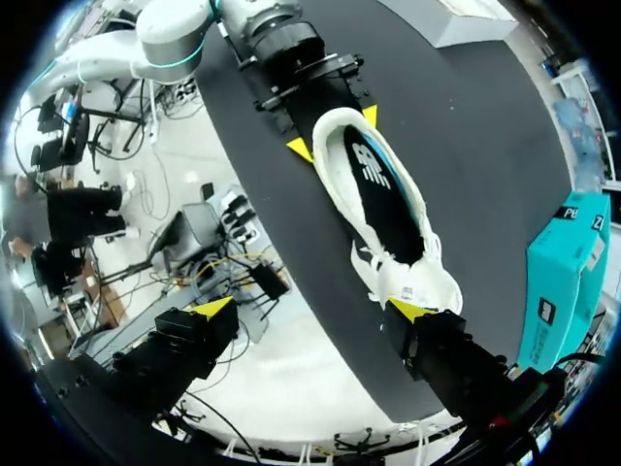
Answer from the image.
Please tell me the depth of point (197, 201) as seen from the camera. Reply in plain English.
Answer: Point (197, 201) sits 46in from the camera.
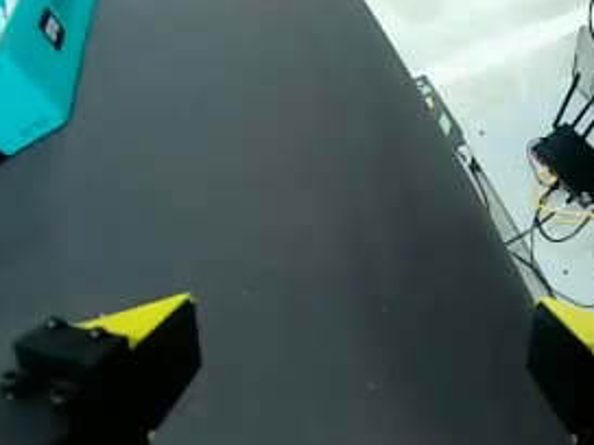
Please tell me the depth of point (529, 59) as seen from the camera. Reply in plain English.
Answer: Point (529, 59) sits 50in from the camera.
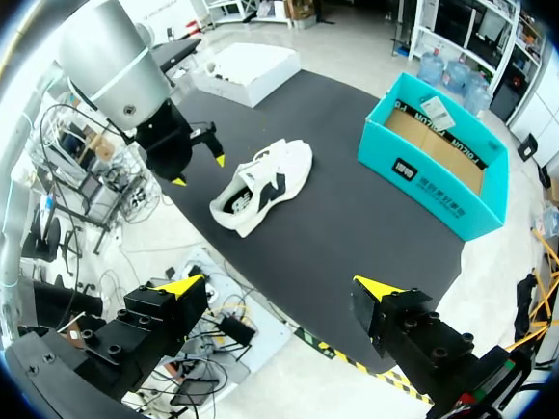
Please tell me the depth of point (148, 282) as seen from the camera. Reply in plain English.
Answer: Point (148, 282) sits 37in from the camera.
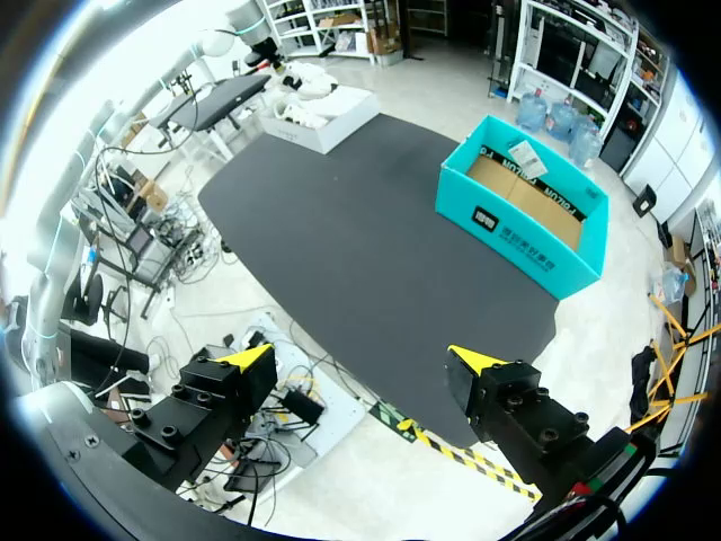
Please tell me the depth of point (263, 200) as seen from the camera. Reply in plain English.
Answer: Point (263, 200) sits 26in from the camera.
